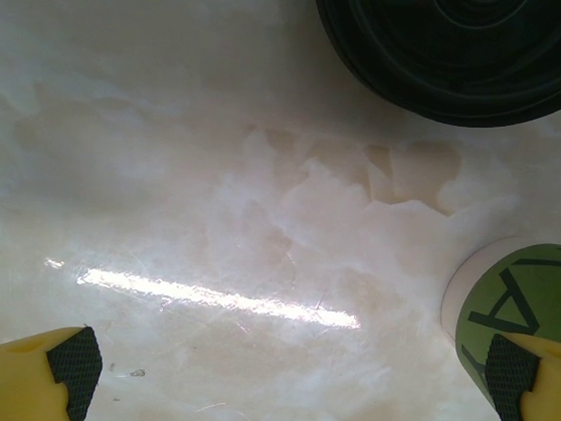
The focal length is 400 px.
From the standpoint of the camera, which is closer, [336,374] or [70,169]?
[70,169]

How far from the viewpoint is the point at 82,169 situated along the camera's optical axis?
0.125 meters

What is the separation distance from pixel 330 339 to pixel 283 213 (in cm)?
5.9

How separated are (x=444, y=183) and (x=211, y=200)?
88 mm

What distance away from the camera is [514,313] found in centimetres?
13.4

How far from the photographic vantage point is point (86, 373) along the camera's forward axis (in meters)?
0.092

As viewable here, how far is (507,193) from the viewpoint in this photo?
158mm

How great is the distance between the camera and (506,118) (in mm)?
104

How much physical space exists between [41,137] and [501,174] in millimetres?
164

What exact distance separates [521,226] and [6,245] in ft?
0.634

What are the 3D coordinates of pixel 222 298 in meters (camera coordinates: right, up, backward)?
(-0.021, -0.033, -0.148)

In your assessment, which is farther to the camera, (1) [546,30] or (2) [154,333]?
(2) [154,333]

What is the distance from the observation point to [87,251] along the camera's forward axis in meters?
0.133

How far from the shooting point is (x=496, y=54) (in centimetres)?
11.4

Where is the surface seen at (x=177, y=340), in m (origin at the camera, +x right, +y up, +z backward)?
(-0.039, -0.049, -0.149)

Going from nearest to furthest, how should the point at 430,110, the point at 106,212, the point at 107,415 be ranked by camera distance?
the point at 430,110, the point at 106,212, the point at 107,415

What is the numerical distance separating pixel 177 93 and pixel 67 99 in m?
0.032

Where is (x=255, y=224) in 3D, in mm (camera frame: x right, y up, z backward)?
(-9, -5, -141)

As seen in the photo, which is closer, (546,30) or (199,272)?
(546,30)

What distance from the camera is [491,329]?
140mm

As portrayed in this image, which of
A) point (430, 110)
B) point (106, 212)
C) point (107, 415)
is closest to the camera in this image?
point (430, 110)

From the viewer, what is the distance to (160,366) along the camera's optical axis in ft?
0.496

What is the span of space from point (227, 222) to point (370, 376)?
0.315ft
